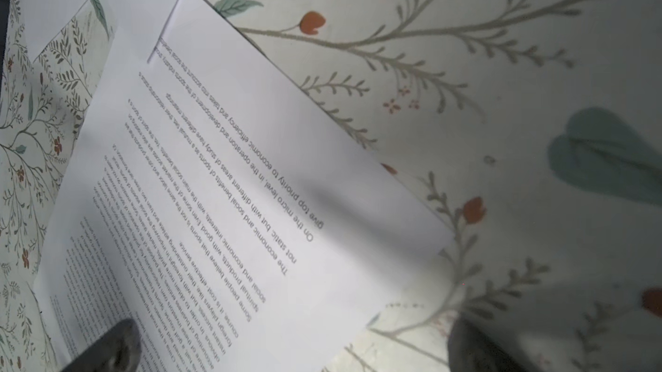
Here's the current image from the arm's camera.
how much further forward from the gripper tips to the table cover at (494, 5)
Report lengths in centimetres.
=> Something like 4 cm.
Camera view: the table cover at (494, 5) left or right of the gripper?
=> Looks like right.
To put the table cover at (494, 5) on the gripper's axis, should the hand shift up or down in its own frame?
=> The gripper should go up.
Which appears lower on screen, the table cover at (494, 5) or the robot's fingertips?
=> The robot's fingertips are lower in the 2D image.
